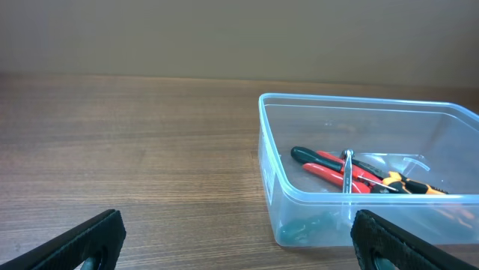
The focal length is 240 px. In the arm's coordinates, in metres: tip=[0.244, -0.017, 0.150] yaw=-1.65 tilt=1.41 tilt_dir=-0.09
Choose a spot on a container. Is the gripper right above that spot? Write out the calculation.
Container: at (413, 137)
Where the gripper would land: below the picture
Error right in the picture ≈ 0.292 m
Error up in the picture ≈ 0.261 m
Picture right, in the arm's axes = (cos(yaw), sin(yaw)) = (cos(-1.65), sin(-1.65)) = (-0.079, -0.997)
Picture up, in the arm's axes = (-sin(yaw), cos(yaw)) = (0.997, -0.079)
Move = error right × picture right + error up × picture up = 0.292 × (-0.079, -0.997) + 0.261 × (0.997, -0.079) = (0.237, -0.312) m
New position = tip + move = (0.244, -0.017) + (0.237, -0.312) = (0.481, -0.329) m
Distance to move = √(0.237² + (-0.312)²) = 0.392 m
Lined up (within 0.02 m)? 0.392 ≥ 0.02, so no
